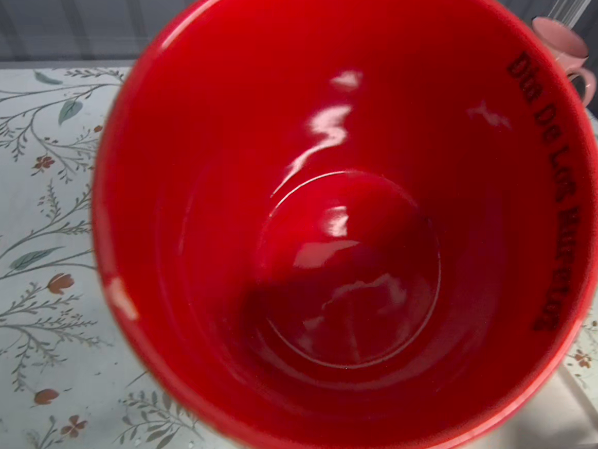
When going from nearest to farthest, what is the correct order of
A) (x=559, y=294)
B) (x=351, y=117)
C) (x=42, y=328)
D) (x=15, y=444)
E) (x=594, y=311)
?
1. (x=559, y=294)
2. (x=351, y=117)
3. (x=15, y=444)
4. (x=42, y=328)
5. (x=594, y=311)

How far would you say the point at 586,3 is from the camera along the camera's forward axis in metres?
0.563

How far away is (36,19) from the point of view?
416 mm

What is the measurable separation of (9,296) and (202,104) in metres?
0.272

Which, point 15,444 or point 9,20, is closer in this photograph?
point 15,444

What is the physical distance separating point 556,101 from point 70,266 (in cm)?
32.7

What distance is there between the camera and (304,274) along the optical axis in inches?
4.82

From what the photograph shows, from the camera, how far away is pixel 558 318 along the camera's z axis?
0.056 m

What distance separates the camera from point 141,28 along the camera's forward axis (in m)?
0.445

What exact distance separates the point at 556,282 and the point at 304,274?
0.079 m

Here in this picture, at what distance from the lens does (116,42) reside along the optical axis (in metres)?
0.450

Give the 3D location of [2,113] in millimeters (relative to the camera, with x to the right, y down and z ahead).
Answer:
(-254, -90, 373)

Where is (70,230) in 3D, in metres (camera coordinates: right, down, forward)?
(-0.174, 0.006, 0.317)

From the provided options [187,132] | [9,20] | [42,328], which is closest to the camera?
[187,132]

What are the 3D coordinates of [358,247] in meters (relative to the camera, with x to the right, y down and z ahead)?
(0.022, 0.008, 0.123)

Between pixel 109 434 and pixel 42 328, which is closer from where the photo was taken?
pixel 109 434

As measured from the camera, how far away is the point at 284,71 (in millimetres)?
98

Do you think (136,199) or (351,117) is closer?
(136,199)

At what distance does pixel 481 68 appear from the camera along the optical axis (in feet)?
0.269

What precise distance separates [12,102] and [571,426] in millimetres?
572

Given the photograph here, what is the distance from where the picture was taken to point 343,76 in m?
0.102

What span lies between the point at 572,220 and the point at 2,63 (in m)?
0.498

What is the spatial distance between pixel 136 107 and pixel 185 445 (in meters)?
0.230
